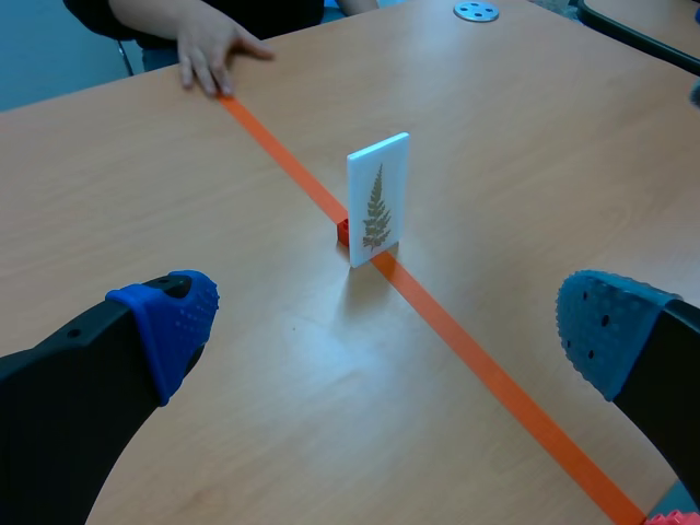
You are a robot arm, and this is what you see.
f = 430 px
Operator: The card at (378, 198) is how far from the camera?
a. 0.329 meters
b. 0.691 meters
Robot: a
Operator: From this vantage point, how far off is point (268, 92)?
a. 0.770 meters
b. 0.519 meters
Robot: b
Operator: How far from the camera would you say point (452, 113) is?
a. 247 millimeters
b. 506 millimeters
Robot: b
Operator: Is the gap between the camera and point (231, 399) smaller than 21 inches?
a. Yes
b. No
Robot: a
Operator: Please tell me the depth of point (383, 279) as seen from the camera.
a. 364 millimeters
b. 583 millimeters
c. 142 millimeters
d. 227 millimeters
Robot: a
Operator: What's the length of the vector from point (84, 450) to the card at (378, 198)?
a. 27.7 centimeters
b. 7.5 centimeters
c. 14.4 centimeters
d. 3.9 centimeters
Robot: a
